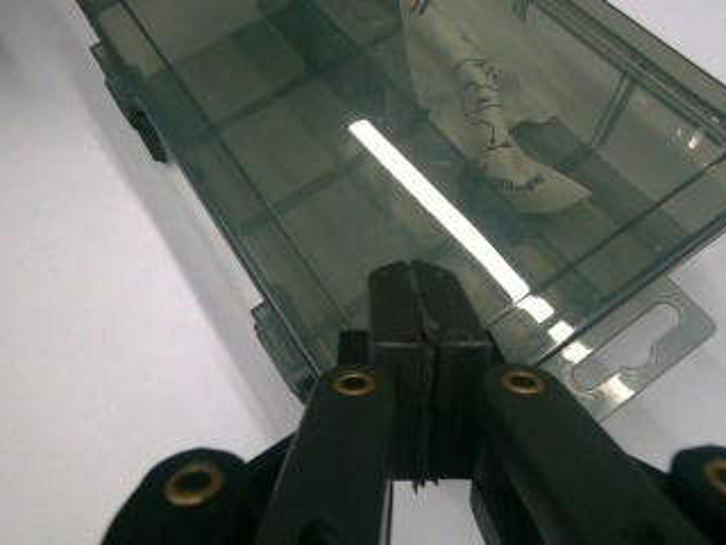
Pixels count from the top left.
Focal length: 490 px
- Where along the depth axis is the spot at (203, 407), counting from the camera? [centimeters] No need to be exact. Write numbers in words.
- Fifteen centimetres
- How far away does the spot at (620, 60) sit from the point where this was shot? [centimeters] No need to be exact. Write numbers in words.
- Fifteen centimetres
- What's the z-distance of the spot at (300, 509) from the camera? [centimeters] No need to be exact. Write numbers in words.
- Five centimetres
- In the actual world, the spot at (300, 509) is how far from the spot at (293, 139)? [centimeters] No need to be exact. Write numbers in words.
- Sixteen centimetres
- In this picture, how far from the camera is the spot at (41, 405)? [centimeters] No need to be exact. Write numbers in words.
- Sixteen centimetres
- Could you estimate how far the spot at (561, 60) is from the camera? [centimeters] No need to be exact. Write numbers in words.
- Seventeen centimetres
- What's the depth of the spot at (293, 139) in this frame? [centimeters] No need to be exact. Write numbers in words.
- Nineteen centimetres
